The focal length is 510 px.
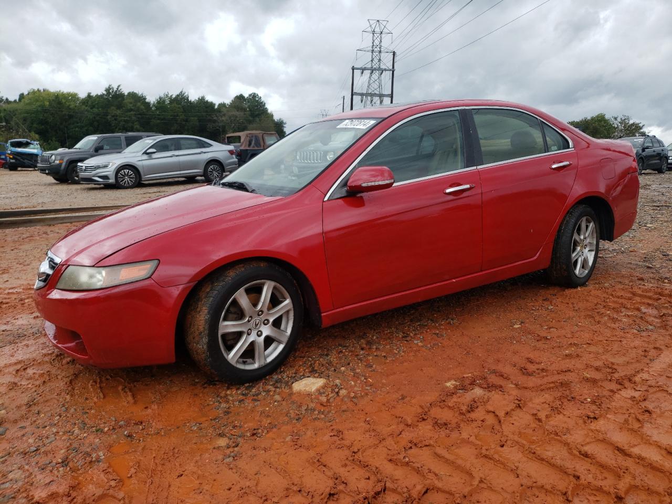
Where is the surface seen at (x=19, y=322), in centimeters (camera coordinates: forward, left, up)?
(410, 254, -56)

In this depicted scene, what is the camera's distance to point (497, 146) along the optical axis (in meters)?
3.95

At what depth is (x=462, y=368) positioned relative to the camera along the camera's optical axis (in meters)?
3.20

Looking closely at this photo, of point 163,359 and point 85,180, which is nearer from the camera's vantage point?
point 163,359

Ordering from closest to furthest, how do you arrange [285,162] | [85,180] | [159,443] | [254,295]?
[159,443]
[254,295]
[285,162]
[85,180]

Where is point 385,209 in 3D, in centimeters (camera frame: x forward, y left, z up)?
(330, -32, 27)

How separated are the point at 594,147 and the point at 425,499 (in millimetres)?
3596

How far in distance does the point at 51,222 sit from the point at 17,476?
23.4 ft

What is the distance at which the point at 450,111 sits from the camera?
385 centimetres

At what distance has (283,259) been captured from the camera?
2998 millimetres

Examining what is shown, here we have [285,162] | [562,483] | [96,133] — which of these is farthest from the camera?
[96,133]

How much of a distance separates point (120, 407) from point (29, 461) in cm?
53

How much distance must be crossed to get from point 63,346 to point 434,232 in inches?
94.4

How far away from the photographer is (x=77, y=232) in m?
3.34

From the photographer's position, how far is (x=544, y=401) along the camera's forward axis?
9.05 feet

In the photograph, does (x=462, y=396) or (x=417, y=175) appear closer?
(x=462, y=396)

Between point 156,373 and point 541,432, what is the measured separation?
7.45ft

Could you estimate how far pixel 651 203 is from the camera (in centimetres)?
974

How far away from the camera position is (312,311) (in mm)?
3230

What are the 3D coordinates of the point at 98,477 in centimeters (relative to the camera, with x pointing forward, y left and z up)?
(227, 105, -100)

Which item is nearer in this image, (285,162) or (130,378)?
(130,378)

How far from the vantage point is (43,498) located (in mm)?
2137

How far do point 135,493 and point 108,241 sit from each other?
138 centimetres
